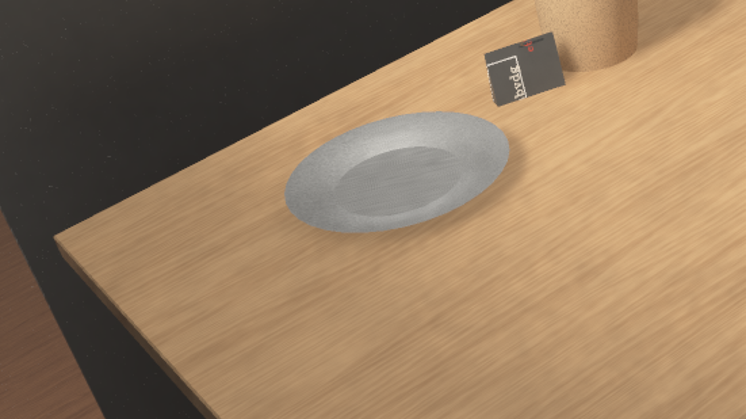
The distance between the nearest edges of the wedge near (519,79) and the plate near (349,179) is 5.2 cm.
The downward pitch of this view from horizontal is 30°.
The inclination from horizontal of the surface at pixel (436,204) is 16°.
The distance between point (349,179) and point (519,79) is 21.5 cm.
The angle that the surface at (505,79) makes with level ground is 73°.
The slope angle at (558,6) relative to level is 89°.
